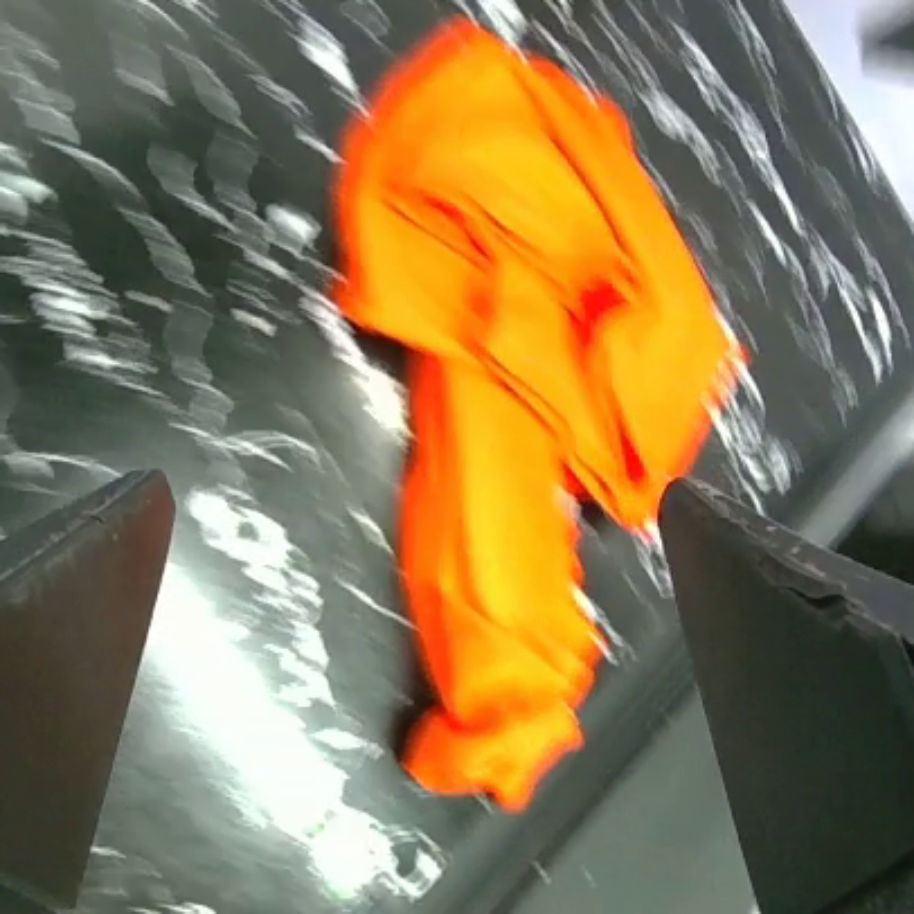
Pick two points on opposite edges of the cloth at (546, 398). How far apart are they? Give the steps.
Actual size ≈ 35.2 cm
Endpoints: (494, 37), (589, 688)
Size in pixels = √((589 - 494)² + (688 - 37)²) = 658 px
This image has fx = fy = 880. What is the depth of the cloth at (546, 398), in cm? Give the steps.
Distance = focal length · actual size / size in pixels = 880 · 35.2 / 658 = 47.1 cm
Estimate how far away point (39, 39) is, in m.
0.394
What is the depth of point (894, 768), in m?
0.076
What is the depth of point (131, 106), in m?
0.408
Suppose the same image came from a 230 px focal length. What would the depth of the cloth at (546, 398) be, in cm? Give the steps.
Distance = focal length · actual size / size in pixels = 230 · 35.2 / 658 = 12.3 cm
